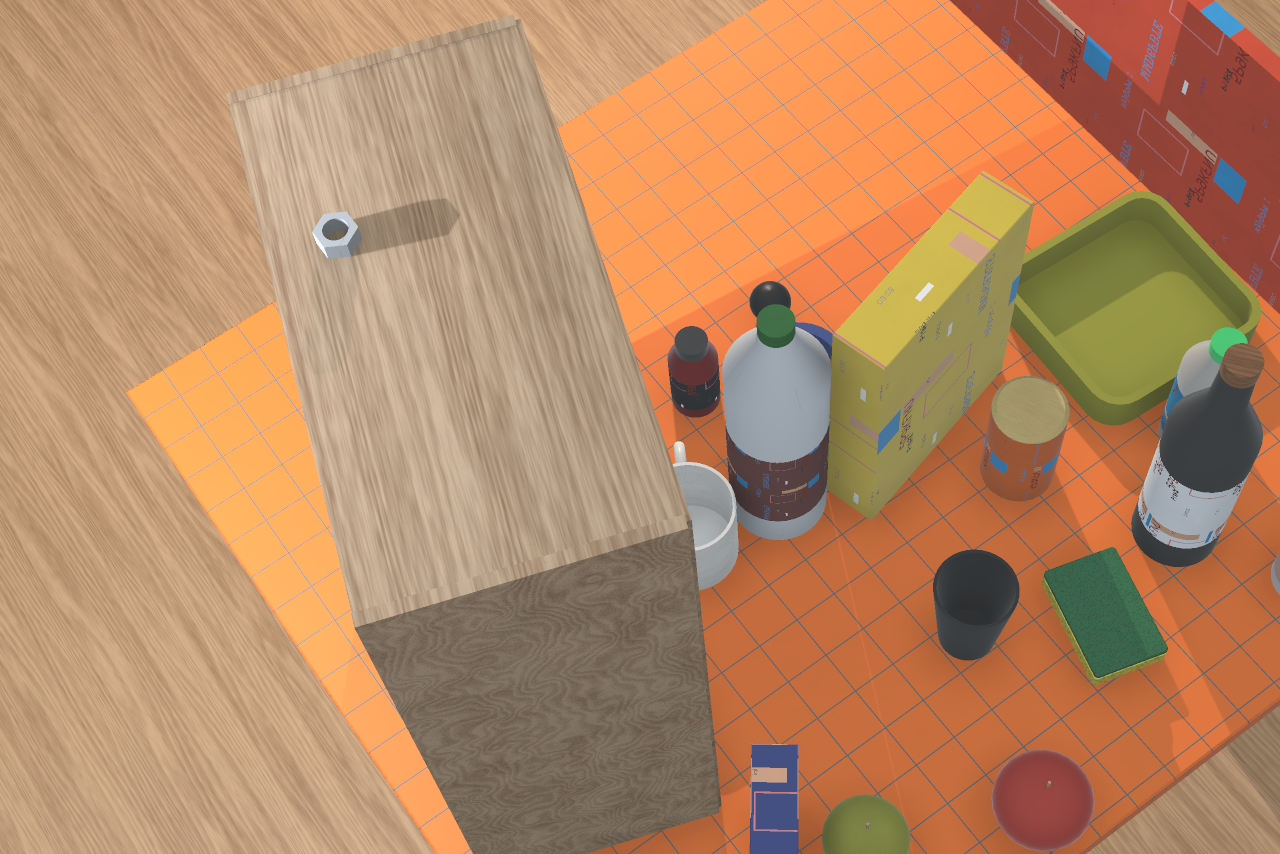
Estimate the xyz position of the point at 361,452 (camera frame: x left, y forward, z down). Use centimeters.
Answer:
(16.8, 118.0, 1.5)

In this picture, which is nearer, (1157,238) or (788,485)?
(788,485)

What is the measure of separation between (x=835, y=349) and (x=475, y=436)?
17.86 inches

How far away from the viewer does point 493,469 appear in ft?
3.83

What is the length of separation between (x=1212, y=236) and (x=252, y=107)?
1.17m

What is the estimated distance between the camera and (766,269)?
74.53 inches

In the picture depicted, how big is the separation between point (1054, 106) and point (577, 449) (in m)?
0.97

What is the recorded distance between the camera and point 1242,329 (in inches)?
70.11

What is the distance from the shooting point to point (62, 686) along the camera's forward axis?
2.69m

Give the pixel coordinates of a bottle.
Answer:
(1201, 464)

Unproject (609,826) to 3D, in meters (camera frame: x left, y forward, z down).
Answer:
(0.025, 1.590, 0.326)

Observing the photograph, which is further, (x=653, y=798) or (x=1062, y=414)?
(x=1062, y=414)

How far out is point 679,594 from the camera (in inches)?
48.09

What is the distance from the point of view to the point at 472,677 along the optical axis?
1240 mm

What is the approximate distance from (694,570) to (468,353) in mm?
194

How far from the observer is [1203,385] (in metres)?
1.66

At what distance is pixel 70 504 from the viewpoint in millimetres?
2816

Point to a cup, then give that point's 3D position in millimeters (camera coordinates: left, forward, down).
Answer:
(973,601), at (-290, 1698, 152)

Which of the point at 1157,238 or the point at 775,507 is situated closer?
the point at 775,507
